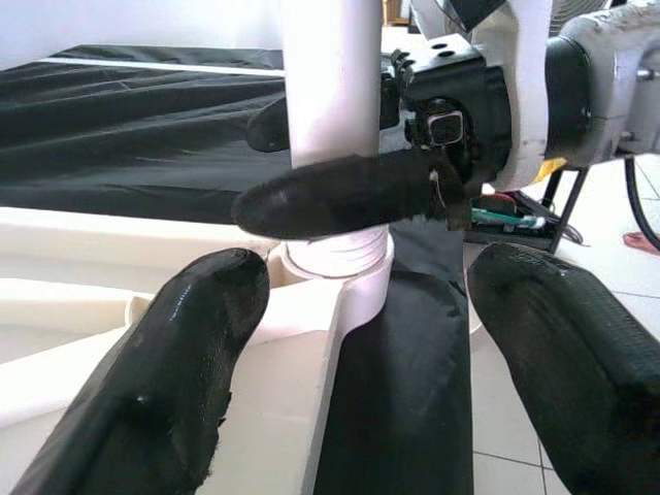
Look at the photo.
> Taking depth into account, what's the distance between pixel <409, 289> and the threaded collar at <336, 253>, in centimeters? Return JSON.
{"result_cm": 9.6}
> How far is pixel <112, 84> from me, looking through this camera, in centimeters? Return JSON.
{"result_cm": 89.2}
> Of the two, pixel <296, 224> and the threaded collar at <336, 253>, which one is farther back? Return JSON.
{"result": "threaded collar at <336, 253>"}
